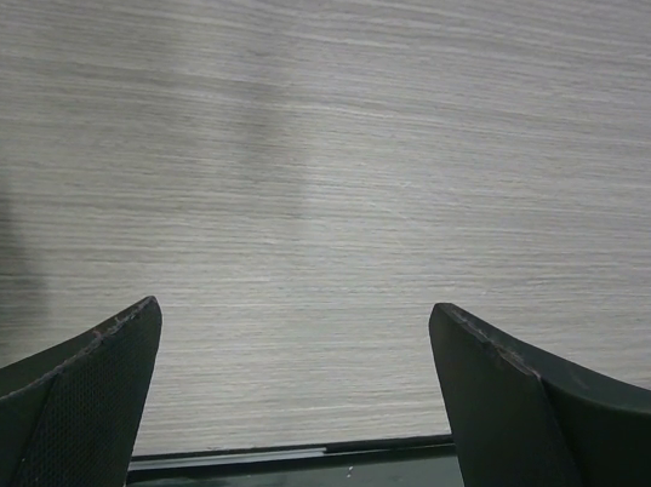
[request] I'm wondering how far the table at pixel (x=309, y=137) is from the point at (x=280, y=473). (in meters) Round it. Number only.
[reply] 0.23
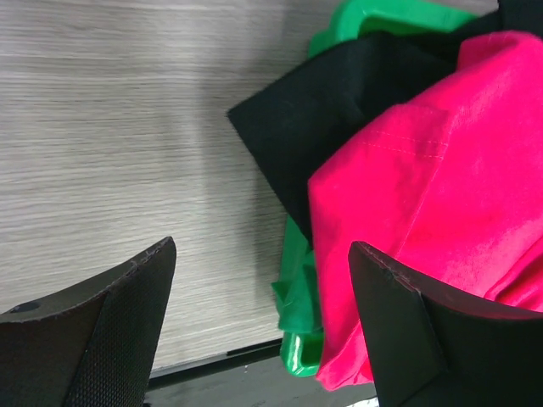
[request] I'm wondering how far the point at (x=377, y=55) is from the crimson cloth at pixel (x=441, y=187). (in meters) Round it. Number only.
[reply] 0.07
